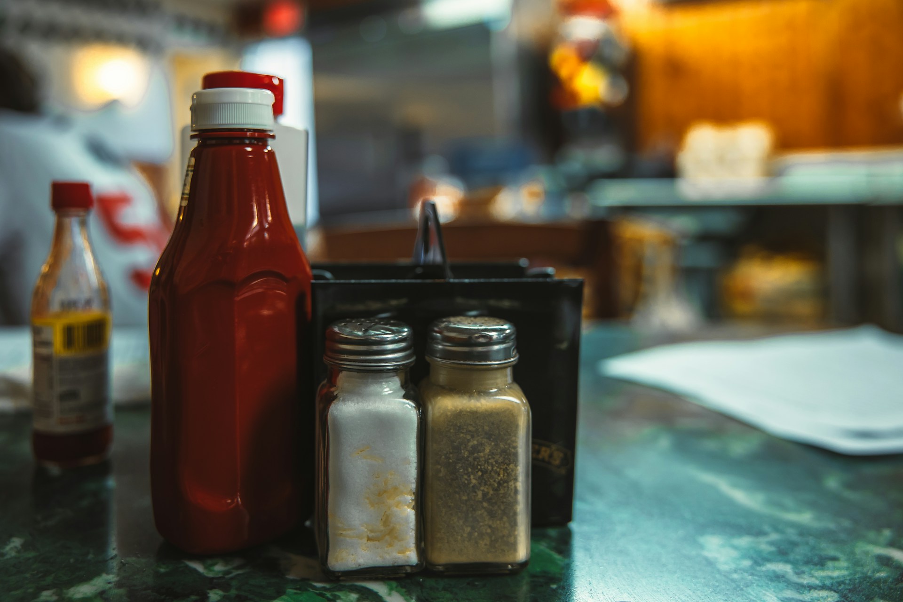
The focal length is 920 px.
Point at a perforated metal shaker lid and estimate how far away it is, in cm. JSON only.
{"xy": [472, 341], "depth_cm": 35.8}
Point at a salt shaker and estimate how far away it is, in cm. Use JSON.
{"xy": [368, 452], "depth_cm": 35.8}
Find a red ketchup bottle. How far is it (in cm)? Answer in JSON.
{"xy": [229, 340], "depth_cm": 36.8}
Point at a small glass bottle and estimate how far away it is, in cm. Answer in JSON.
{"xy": [69, 341], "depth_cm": 48.2}
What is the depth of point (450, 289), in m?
0.395
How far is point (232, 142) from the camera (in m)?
0.376
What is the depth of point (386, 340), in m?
0.351
